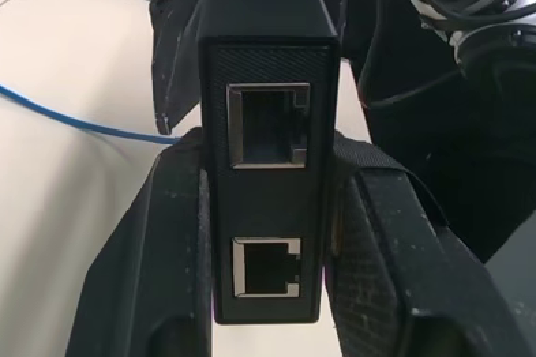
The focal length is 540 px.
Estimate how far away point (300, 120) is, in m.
0.081
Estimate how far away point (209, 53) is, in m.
0.079
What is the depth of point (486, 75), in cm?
32.3
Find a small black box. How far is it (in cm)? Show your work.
Position in the image: (266, 141)
Endpoints: (205, 136), (332, 136)
Apparent size = 332 − 205 = 127 px
True size ≈ 1.9 cm
Depth = focal length × true size / apparent size = 540 × 1.9 / 127 = 8.1 cm
